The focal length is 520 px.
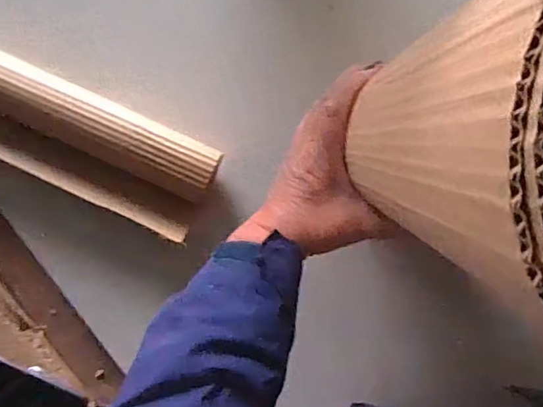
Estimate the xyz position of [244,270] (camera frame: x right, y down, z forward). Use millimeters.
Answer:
(-22, 49, 381)

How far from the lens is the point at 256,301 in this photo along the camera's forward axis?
37.1 cm

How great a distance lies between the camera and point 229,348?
356 mm

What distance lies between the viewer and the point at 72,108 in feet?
1.642

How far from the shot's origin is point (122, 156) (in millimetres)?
509

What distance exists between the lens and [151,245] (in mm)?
665

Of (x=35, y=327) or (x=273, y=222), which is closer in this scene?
(x=273, y=222)

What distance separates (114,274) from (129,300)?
0.126ft

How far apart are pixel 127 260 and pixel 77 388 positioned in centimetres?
16.2

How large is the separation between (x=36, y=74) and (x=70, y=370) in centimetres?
33.3

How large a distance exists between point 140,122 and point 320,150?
208 millimetres

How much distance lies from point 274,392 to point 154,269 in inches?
13.12

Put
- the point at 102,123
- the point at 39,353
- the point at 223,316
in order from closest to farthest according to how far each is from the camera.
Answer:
the point at 223,316 → the point at 102,123 → the point at 39,353

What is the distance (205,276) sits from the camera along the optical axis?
0.388 meters

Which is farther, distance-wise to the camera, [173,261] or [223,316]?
[173,261]

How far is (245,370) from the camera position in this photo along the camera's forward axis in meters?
0.355

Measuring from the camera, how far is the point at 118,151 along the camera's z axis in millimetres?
505

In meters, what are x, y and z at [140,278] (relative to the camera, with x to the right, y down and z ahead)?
(-0.172, 0.097, 0.655)

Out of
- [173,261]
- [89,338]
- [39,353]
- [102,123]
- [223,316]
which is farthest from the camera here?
[173,261]

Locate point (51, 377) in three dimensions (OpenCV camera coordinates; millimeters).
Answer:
(-247, 194, 558)

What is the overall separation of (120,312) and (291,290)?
0.322 m

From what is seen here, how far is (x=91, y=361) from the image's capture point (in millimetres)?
609
